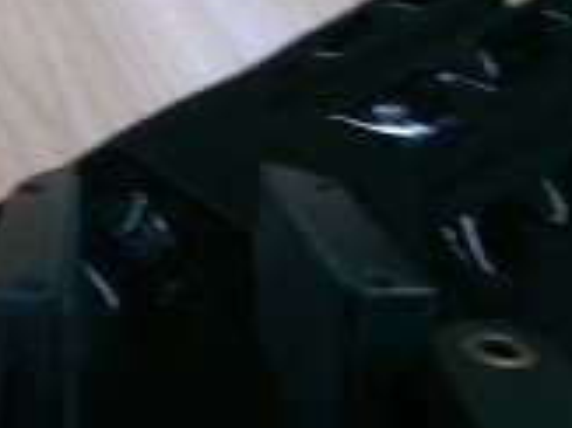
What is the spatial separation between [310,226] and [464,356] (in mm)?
23

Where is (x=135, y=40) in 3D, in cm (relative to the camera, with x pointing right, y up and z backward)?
(-2.9, 3.4, -14.7)

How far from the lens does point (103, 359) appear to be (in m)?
0.10

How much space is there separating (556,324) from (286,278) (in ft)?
0.14

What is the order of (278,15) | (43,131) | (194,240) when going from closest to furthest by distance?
(194,240)
(43,131)
(278,15)

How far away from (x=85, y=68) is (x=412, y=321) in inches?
3.58

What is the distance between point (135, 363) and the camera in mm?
99

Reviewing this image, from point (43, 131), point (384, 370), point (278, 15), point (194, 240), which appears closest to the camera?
point (384, 370)

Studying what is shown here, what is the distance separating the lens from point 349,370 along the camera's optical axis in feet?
0.25

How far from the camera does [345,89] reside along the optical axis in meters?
0.12

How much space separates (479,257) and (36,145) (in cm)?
7.6

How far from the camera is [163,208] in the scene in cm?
10.6

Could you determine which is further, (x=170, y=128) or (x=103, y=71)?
(x=103, y=71)

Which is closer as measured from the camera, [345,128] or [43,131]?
[345,128]

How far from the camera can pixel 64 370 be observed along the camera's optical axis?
6.9cm

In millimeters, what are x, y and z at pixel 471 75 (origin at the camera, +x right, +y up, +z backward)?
(30, 23, -136)

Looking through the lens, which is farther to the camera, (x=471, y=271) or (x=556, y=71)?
(x=556, y=71)

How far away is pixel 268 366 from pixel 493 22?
7.9 cm

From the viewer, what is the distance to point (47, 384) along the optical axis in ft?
0.22

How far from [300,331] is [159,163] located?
3.7 centimetres

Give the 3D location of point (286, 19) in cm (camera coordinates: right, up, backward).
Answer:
(0.0, 3.9, -15.5)

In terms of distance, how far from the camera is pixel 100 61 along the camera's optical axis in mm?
143

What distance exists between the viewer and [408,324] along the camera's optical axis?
7.5 centimetres
